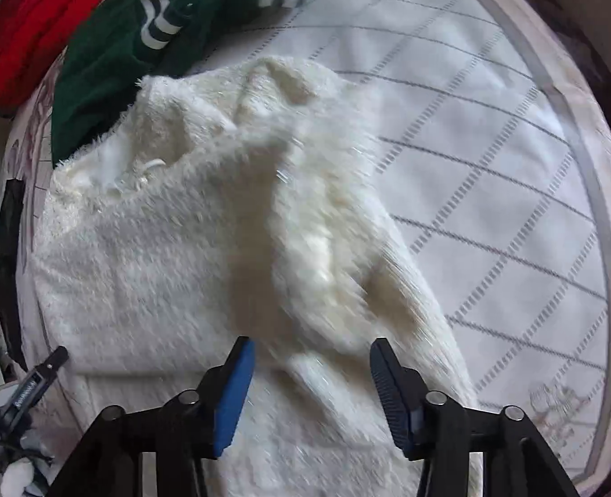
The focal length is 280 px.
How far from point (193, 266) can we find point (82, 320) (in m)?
0.11

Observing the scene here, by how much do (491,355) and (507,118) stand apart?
172 millimetres

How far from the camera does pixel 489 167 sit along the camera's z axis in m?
0.15

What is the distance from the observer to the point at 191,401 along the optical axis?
0.07 m

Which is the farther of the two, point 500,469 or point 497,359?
point 497,359

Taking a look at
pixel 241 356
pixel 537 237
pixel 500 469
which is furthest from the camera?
pixel 537 237

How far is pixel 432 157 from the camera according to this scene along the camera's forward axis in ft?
0.55

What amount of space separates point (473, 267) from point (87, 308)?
0.890 feet

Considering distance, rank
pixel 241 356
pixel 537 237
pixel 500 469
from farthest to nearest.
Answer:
pixel 537 237, pixel 241 356, pixel 500 469

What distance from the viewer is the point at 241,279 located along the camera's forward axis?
14.4 centimetres

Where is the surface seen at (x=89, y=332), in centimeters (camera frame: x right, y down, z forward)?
(-16.2, 5.8, 15.5)

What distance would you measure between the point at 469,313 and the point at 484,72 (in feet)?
0.62

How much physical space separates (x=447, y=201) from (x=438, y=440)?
15.0 cm

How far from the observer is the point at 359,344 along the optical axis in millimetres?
123

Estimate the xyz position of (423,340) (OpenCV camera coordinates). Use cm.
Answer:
(5.5, 4.2, 11.6)

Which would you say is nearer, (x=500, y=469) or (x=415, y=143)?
(x=500, y=469)

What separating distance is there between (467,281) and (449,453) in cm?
13.4

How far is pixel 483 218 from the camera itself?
0.15 m

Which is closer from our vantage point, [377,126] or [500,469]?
[500,469]

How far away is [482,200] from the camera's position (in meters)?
0.16

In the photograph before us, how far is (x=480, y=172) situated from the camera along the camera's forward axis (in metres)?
0.16

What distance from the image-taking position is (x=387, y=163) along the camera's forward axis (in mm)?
176

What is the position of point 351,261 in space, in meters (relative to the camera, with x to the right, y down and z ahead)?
(0.021, 0.006, 0.128)
